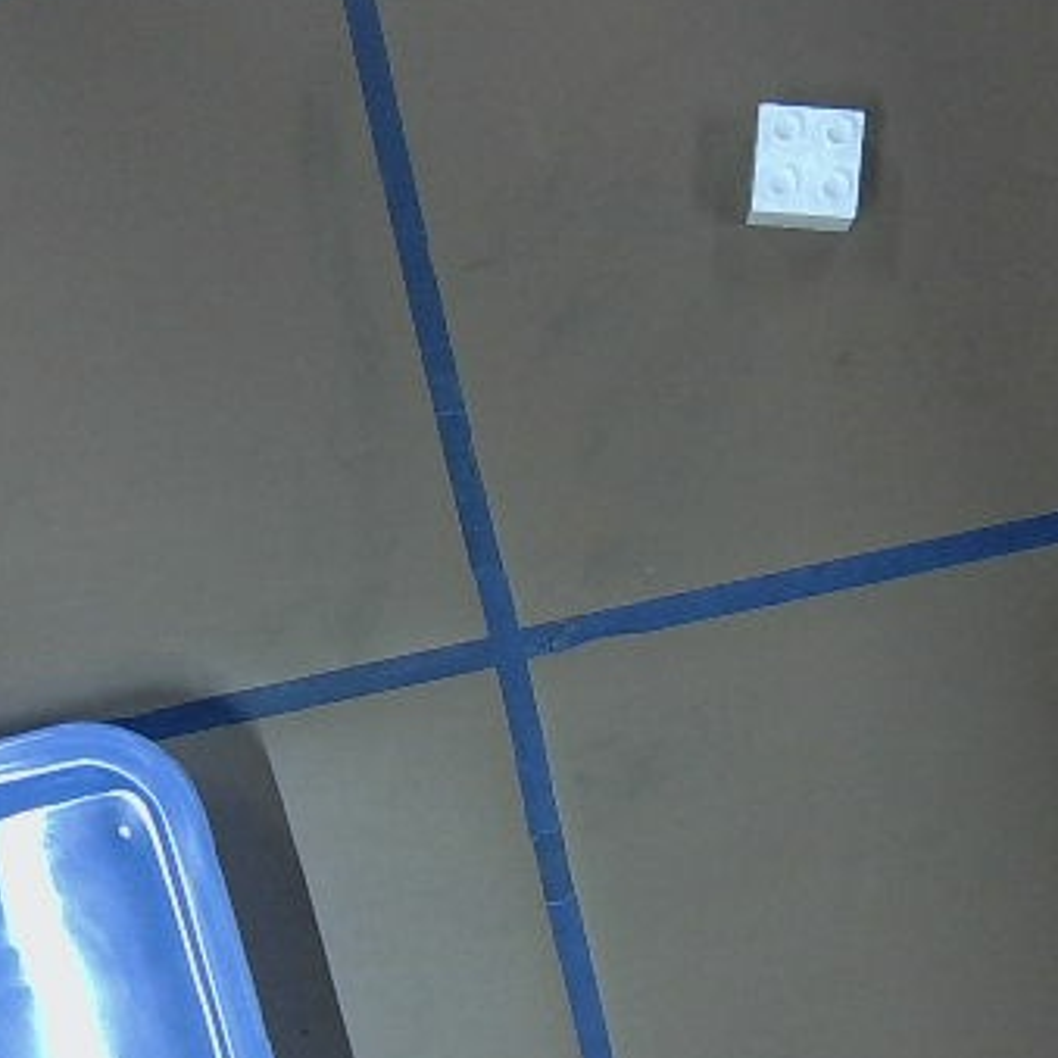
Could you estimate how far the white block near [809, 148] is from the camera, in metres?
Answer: ~0.433 m
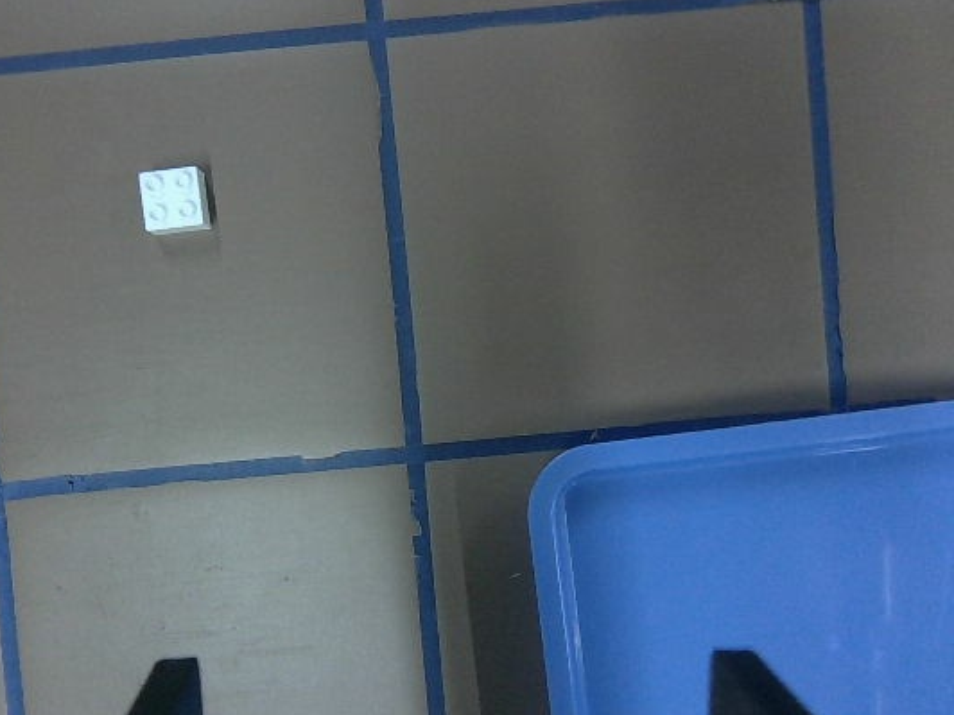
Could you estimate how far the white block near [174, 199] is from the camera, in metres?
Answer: ~0.449 m
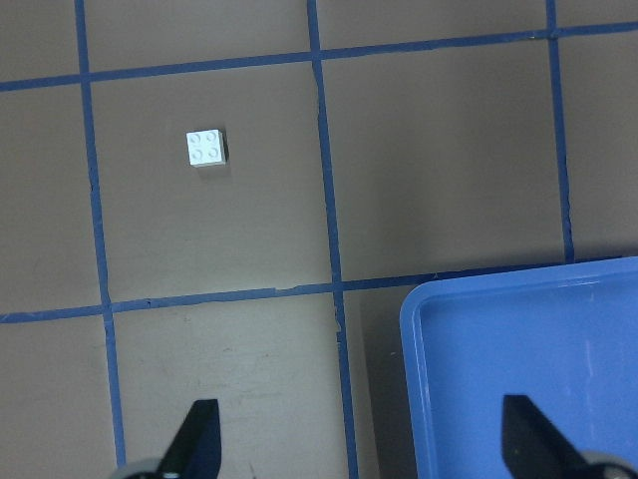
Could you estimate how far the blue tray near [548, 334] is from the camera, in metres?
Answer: ~0.475 m
